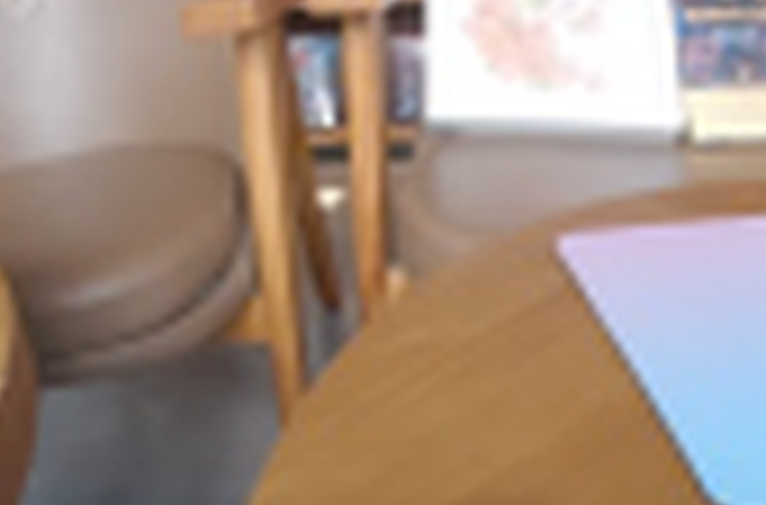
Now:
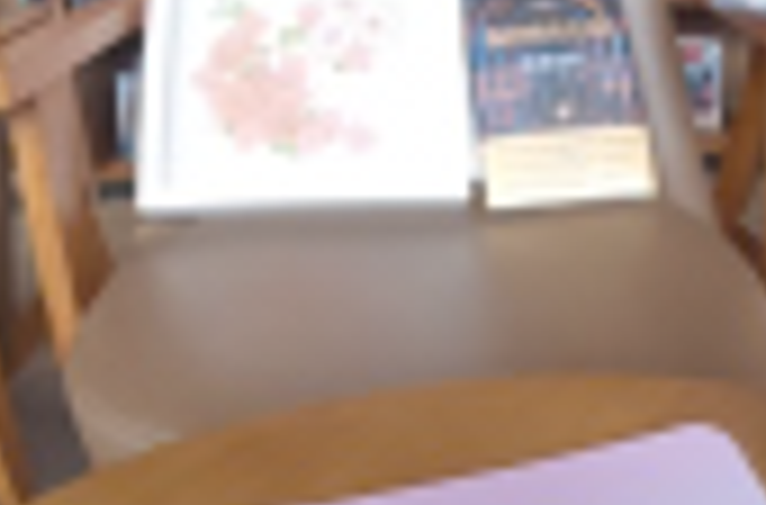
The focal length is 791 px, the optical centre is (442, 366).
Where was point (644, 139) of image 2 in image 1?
out of view
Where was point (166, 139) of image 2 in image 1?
[445, 69]
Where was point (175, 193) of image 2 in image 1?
[455, 109]
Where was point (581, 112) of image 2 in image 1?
[756, 74]
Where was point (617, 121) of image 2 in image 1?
out of view
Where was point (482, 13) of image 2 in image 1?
out of view
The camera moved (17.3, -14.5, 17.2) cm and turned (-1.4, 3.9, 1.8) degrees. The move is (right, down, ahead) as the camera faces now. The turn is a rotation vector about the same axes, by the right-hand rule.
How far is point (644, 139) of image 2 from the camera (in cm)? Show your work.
In image 1: out of view, so can't triangulate
Depth by eye ≈ 65.1 cm
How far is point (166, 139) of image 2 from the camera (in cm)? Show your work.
In image 1: (445, 69)
Lens distortion: too large to triangulate
Depth by eye ≈ 63.4 cm
